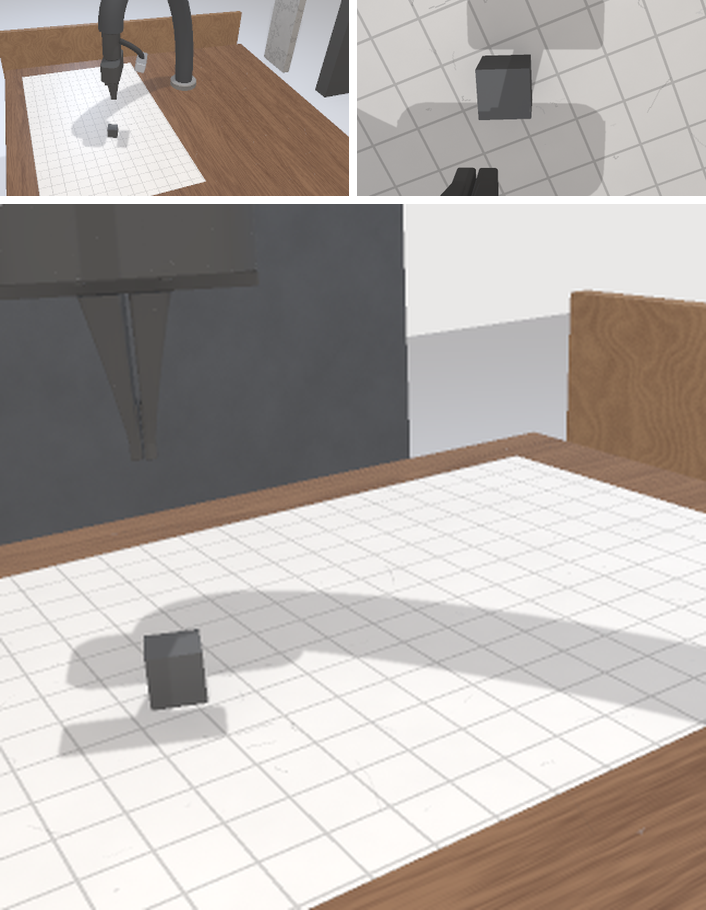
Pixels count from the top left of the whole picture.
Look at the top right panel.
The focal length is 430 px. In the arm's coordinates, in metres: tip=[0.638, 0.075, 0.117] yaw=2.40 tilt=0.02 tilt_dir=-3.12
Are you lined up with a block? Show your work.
Block: pixel (504, 87)
Going straight down, the gripper lands at: (506, 81)
Gap right in the image ≈ -0.001 m
Gap up in the image ≈ -0.004 m
Image right, in the arm's axes = (cos(yaw), sin(yaw)) = (cos(2.40), sin(2.40)) = (-0.737, 0.675)
Image up, in the arm's axes = (-sin(yaw), cos(yaw)) = (-0.675, -0.737)
Move = gap right · image right + gap up · image up = -0.001 · (-0.737, 0.675) + (-0.004) · (-0.675, -0.737) = (0.003, 0.002) m
New position = tip + move = (0.638, 0.075) + (0.003, 0.002) = (0.641, 0.077) m
Length of the move = √(0.003² + 0.002²) = 0.004 m
Lined up (within 0.02 m)? 0.004 < 0.02, so yes
